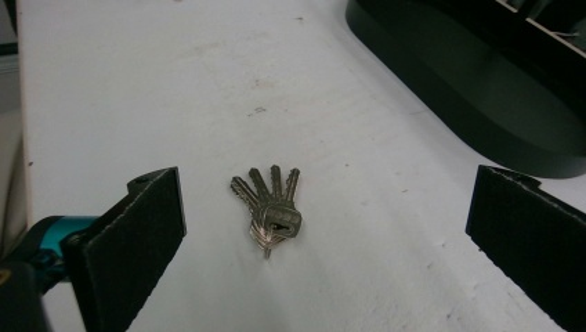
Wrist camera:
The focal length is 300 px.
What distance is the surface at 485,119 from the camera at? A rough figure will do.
Close to 9 inches.
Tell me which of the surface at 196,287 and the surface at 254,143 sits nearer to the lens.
The surface at 196,287 is closer to the camera.
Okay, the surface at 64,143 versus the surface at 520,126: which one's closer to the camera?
The surface at 64,143 is in front.
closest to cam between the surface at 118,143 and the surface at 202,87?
The nearer one is the surface at 118,143.
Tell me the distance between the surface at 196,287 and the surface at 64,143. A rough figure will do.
Looks like 6 inches.
